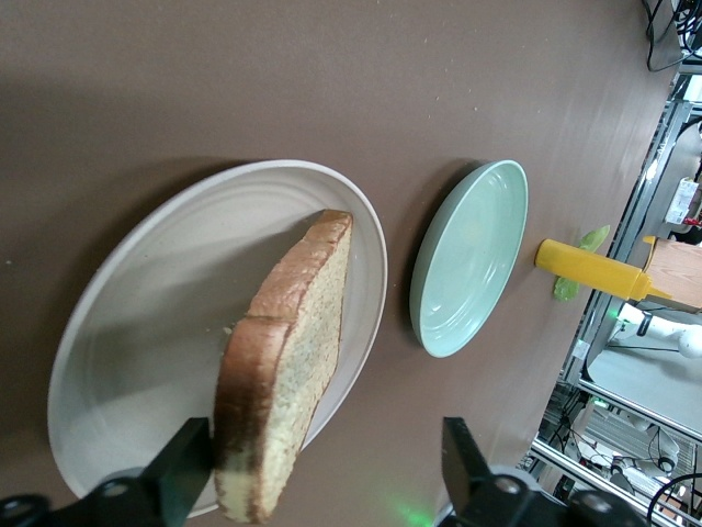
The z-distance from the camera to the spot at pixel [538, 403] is 1.22 meters.
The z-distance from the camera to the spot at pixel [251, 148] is 0.21 meters.
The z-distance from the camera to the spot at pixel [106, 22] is 0.15 meters.
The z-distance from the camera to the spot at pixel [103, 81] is 0.15 meters.
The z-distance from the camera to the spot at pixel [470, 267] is 0.46 meters.
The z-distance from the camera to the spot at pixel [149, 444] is 0.21 meters.
